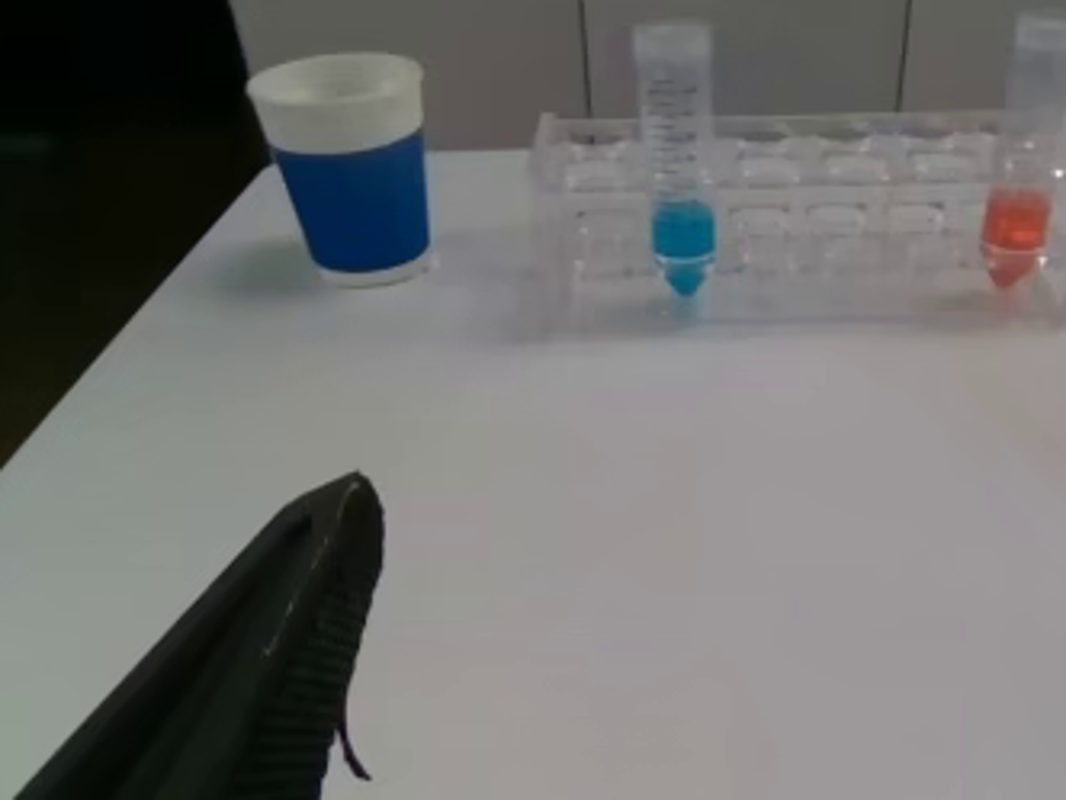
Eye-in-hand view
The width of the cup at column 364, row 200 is 2.5 in.
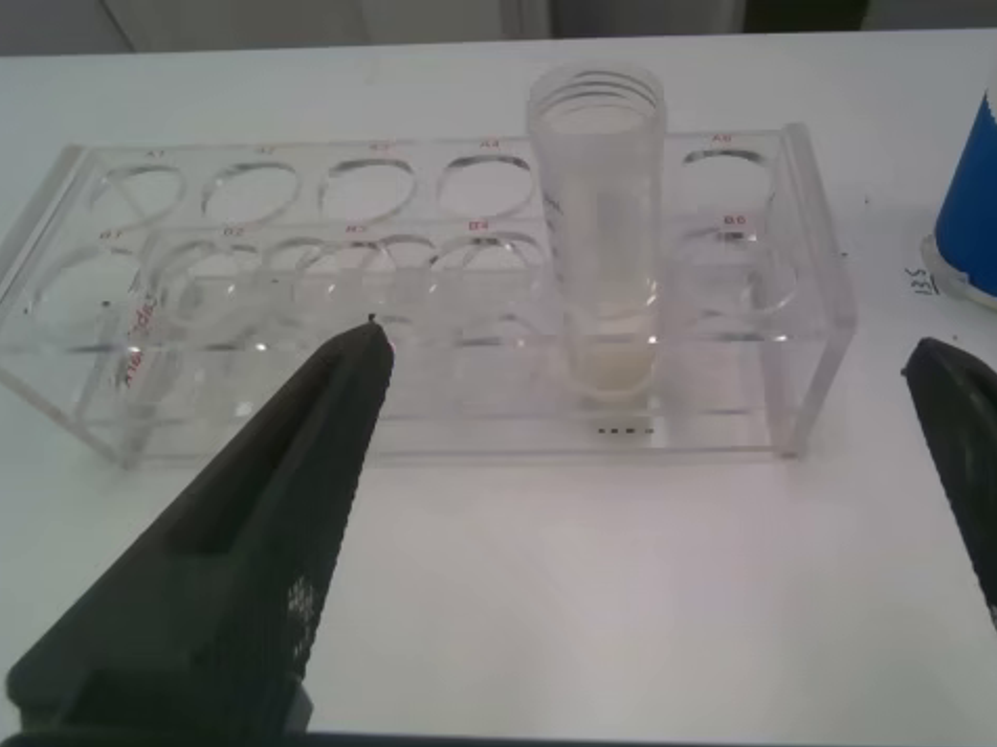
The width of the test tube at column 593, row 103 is 1.1 in.
